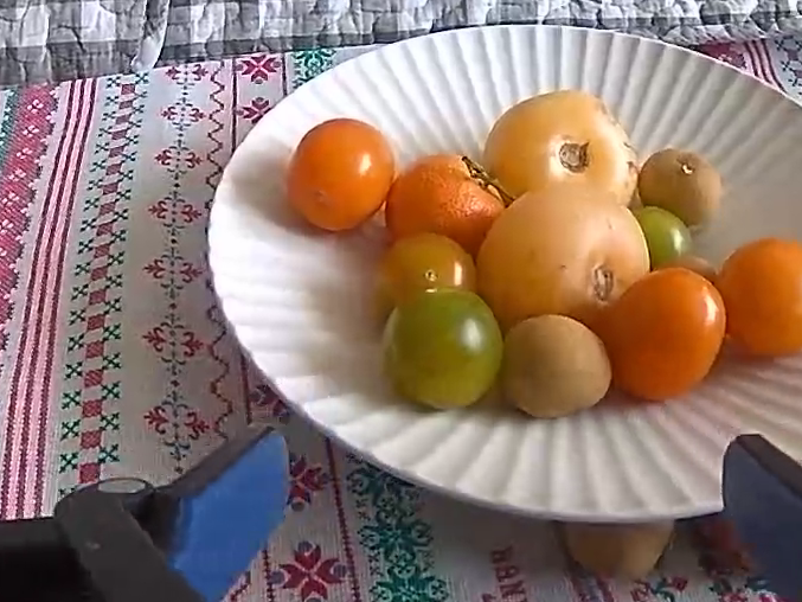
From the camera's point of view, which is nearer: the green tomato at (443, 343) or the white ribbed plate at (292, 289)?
The green tomato
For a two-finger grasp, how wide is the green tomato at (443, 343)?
2.9 cm
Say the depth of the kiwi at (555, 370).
21.8 cm
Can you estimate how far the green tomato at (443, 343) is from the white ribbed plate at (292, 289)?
5.7 cm
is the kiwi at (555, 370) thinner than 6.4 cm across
Yes
